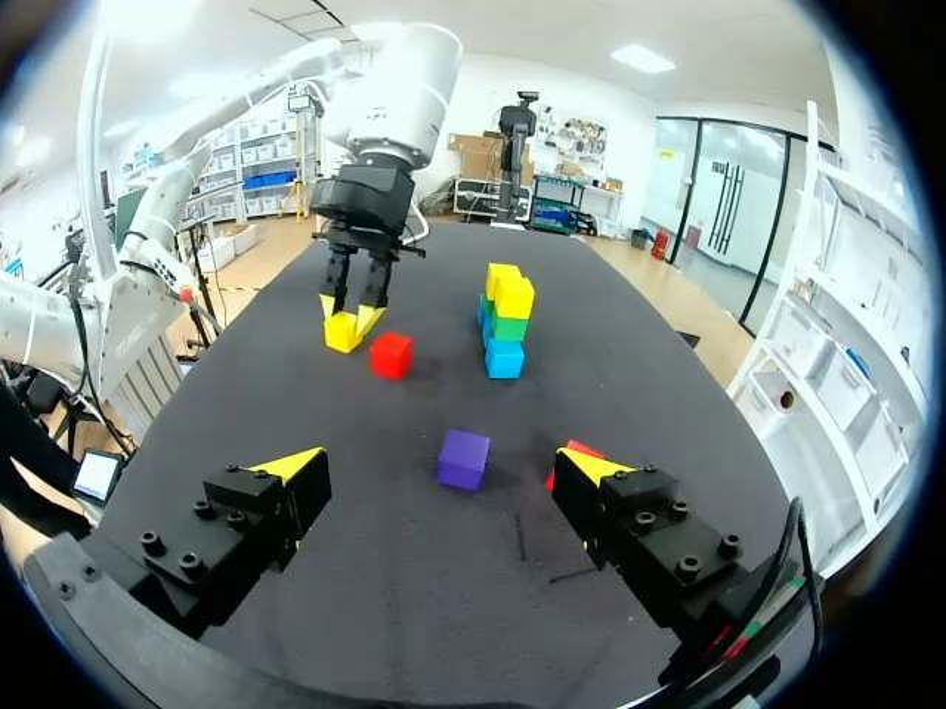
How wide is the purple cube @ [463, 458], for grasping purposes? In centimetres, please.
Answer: 3.0
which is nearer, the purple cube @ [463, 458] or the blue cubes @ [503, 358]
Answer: purple cube
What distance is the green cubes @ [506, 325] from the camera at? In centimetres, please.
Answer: 29.1
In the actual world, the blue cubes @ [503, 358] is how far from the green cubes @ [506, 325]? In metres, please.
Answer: 0.031
